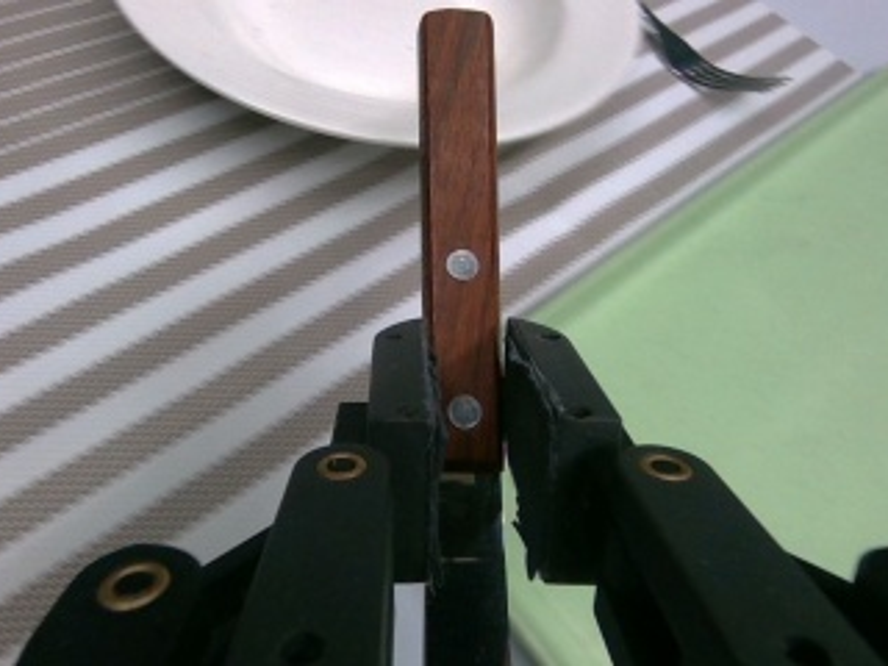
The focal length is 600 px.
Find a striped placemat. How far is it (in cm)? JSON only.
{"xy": [120, 256], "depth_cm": 19.1}
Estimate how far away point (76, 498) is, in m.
0.155
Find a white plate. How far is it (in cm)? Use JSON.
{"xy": [309, 59], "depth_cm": 24.1}
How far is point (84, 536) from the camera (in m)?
0.151
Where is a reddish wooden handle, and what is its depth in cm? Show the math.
Pixel: (459, 201)
Edges: (422, 242), (497, 240)
Apparent size = sqrt((497 - 422)^2 + (242 - 240)^2) = 75 px
Real size ≈ 1.2 cm
Distance from the camera = focal length * real size / apparent size = 600 * 1.2 / 75 = 9.6 cm
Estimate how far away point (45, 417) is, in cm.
16.4
